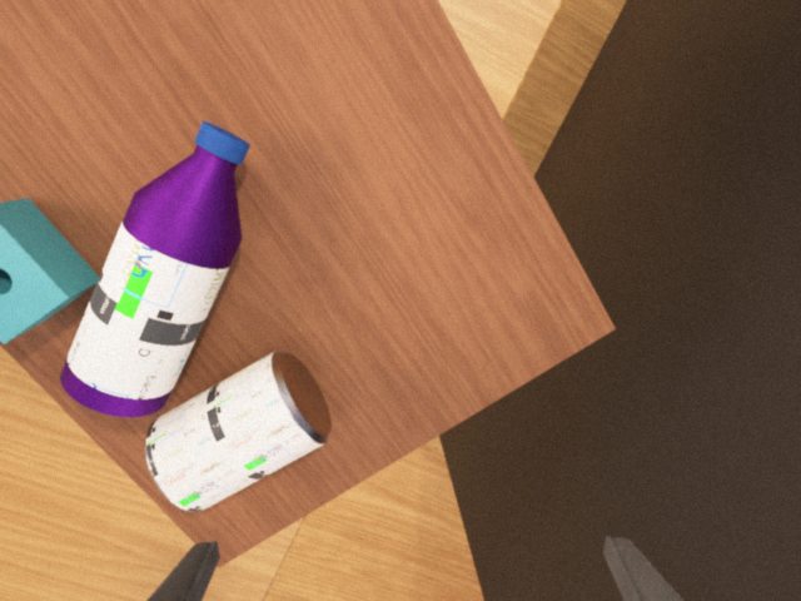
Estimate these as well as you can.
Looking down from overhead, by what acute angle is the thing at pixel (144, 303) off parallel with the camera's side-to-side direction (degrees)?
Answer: 61°
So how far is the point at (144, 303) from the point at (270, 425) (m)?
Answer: 0.108 metres
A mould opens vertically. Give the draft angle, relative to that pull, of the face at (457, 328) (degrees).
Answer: 90°
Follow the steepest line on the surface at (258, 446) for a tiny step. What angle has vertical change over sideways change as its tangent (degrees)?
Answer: 3°
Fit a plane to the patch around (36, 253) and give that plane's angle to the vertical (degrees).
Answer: 1°
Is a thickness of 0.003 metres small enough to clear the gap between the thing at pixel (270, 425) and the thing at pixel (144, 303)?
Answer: yes
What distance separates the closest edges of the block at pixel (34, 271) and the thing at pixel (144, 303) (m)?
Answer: 0.010 metres
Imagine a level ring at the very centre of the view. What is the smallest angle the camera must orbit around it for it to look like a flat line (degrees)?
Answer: 72°
